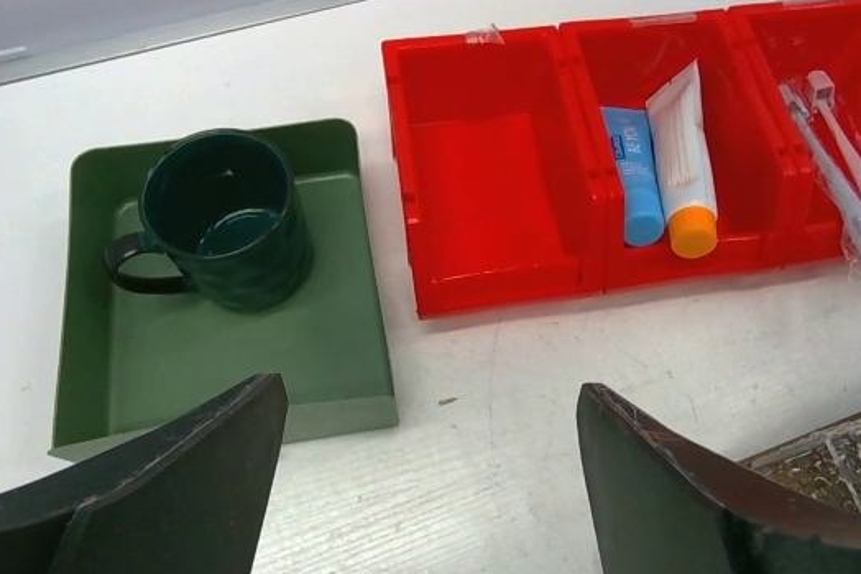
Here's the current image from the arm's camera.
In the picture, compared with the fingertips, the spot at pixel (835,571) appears lower.
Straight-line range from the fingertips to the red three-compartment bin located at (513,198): 13.1 inches.
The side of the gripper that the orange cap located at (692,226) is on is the right.
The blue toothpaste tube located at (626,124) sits 14.8 inches from the gripper's fingertips.
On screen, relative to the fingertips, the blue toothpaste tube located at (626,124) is higher.
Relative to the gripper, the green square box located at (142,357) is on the left.
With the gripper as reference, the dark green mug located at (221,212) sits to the left.
